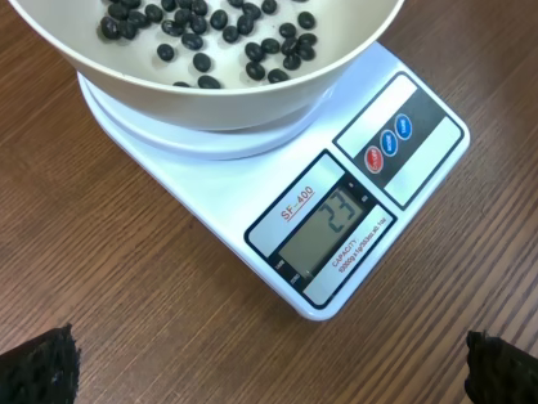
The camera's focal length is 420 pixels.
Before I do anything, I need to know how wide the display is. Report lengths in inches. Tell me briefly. roughly 0.8 inches
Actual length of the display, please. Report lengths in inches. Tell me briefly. Roughly 2.0 inches.
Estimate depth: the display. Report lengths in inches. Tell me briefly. Approximately 8.7 inches.
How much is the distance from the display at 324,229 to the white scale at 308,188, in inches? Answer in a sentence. It comes to 0.9 inches.
